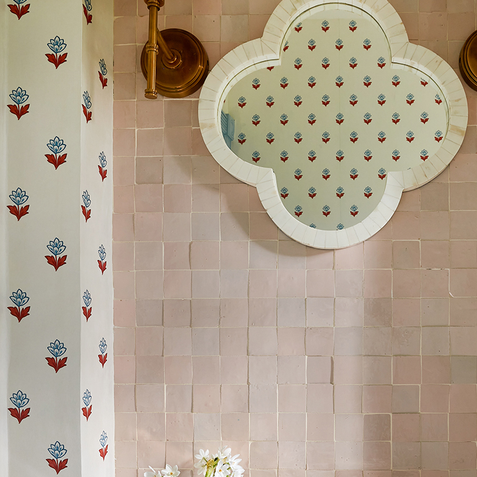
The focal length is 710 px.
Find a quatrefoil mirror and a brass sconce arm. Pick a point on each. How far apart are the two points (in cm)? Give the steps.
Quatrefoil mirror: pixel (334, 113), depth: about 124.1 cm
Brass sconce arm: pixel (170, 48), depth: about 122.9 cm
Offset across the image: about 30.4 cm
Depth offset = 124.1 - 122.9 = 1.2 cm
Total distance = sqrt(offset across the image^2 + depth offset^2) = sqrt(30.4^2 + 1.2^2) = 30.4 cm
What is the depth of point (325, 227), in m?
1.236
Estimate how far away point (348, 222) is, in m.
1.235
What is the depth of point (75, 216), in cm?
113.6
